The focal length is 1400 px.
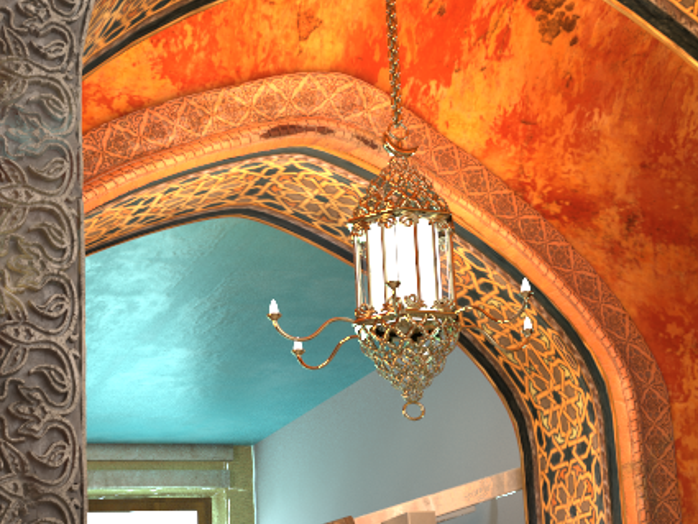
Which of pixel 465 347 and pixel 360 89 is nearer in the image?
pixel 360 89

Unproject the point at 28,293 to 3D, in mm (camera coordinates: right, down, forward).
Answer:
(-667, 76, 3247)

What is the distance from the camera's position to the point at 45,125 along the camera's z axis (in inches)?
133

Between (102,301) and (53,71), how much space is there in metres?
6.78

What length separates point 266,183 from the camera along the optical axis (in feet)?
26.2

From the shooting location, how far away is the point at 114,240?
800 centimetres

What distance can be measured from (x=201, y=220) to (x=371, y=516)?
1.96 metres

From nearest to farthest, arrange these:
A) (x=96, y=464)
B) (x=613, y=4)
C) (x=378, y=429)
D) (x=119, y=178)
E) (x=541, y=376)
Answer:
(x=613, y=4) → (x=119, y=178) → (x=541, y=376) → (x=378, y=429) → (x=96, y=464)

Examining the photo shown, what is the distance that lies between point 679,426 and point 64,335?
17.2 feet

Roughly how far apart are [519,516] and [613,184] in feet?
9.24

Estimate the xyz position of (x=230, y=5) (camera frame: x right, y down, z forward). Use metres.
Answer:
(-0.55, -1.22, 7.17)

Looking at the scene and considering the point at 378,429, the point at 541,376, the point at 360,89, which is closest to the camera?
the point at 360,89

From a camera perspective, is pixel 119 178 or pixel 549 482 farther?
pixel 549 482

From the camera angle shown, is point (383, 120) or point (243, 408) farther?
point (243, 408)

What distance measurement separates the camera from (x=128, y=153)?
7.03 m

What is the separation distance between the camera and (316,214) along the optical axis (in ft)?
27.0

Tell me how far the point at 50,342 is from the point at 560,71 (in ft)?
16.8

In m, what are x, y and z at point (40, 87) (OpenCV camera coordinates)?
(-0.67, -0.38, 3.41)

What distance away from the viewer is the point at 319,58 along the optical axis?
7.39m

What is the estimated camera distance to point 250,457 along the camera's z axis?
594 inches

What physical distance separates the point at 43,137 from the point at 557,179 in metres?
4.98

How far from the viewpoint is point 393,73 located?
22.0 ft

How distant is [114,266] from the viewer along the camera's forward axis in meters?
9.41
